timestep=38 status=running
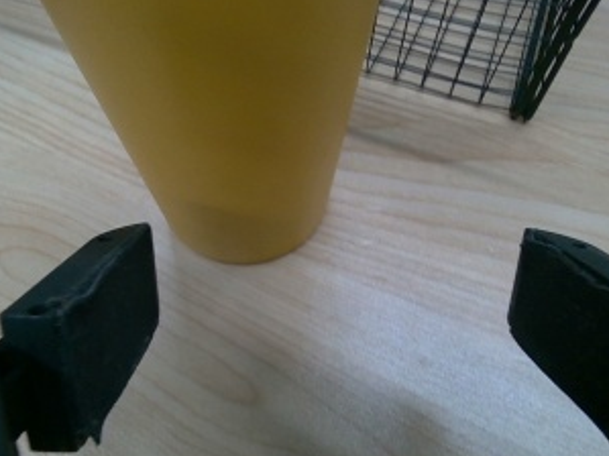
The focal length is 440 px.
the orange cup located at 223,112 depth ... 9.1 centimeters.
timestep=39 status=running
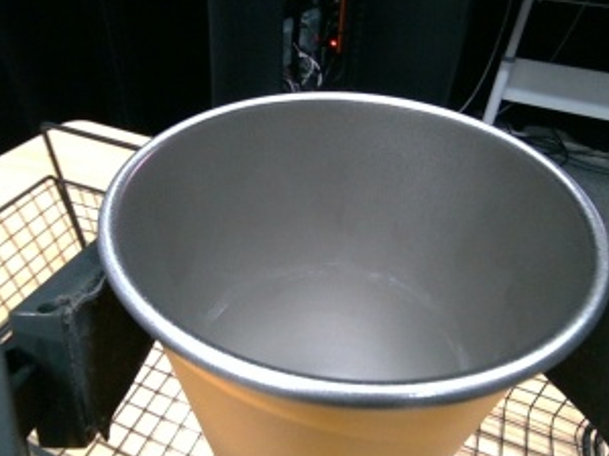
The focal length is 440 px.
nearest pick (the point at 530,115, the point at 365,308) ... The point at 365,308.
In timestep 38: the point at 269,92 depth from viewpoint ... 8.9 centimeters.
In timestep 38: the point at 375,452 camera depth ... 11.7 centimeters.
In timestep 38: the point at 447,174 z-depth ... 17.4 centimeters.
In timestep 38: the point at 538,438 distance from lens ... 12.0 centimeters.
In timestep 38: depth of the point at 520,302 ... 8.9 centimeters.
